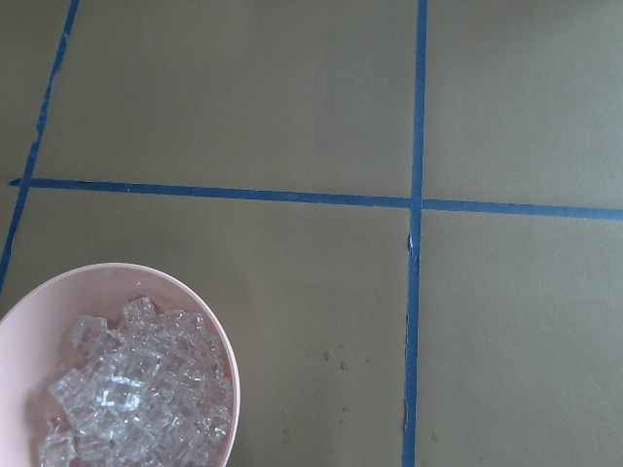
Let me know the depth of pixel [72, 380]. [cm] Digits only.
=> 36.8
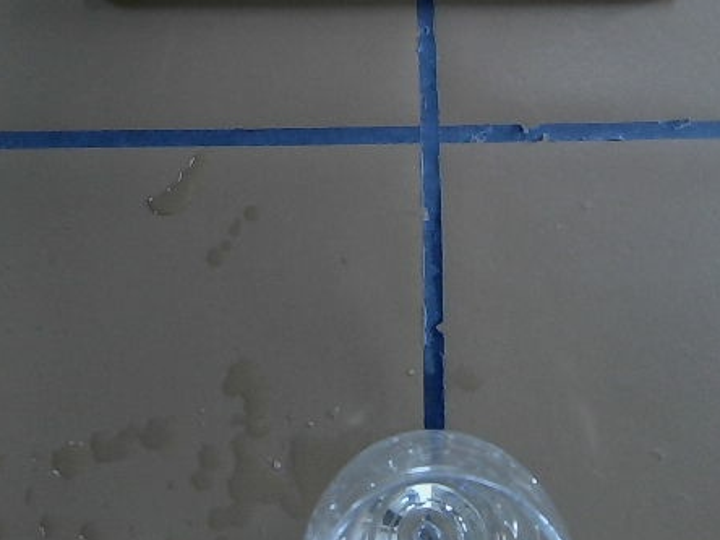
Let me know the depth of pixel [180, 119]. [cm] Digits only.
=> 40.6
